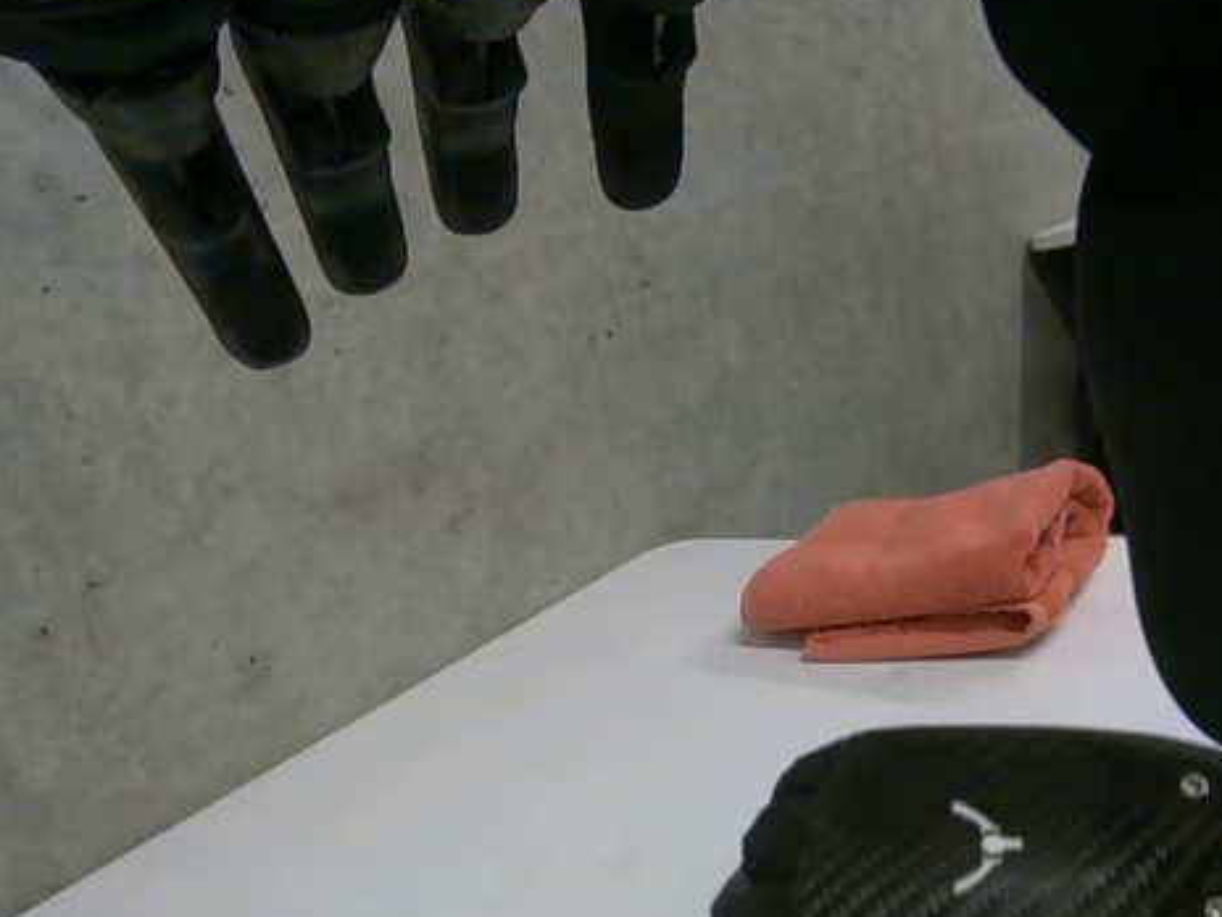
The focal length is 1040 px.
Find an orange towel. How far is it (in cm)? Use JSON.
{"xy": [936, 562], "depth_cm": 61.8}
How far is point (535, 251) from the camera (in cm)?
90.2
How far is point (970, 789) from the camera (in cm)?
22.6
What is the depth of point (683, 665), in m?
0.72
